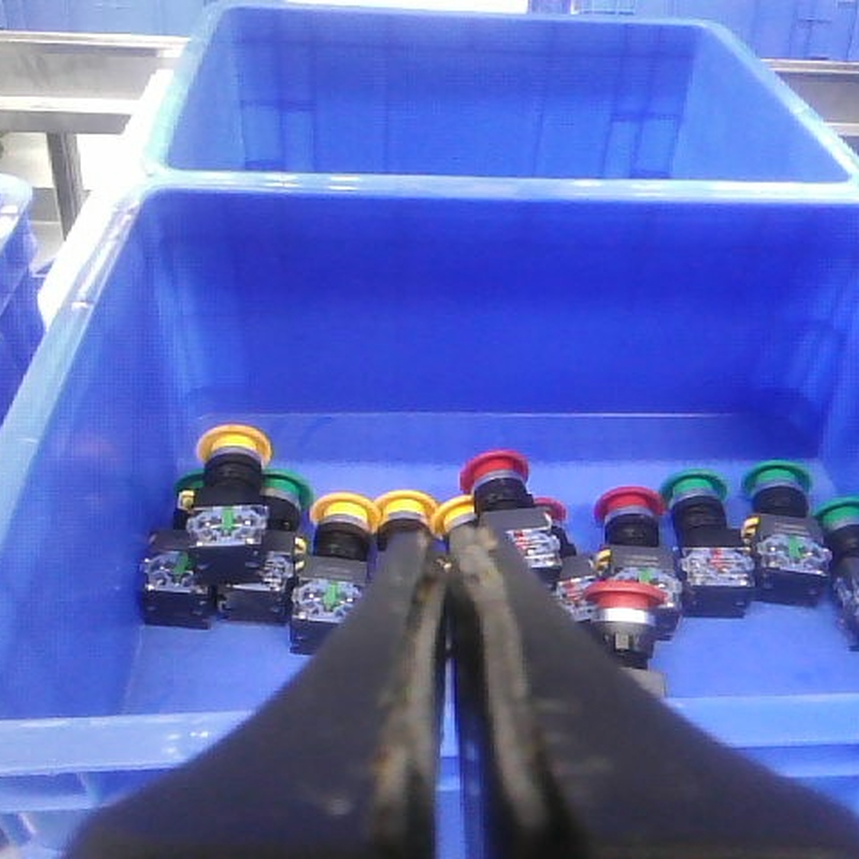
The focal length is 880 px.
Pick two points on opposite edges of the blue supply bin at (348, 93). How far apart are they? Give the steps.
Real size ~ 43.0 cm
Edges: (169, 92), (815, 115)
Size in the image = sqrt((815 - 169)**2 + (115 - 92)**2) = 646 px
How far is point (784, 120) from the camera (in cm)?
61.0
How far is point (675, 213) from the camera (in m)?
0.488
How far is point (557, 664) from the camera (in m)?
0.084
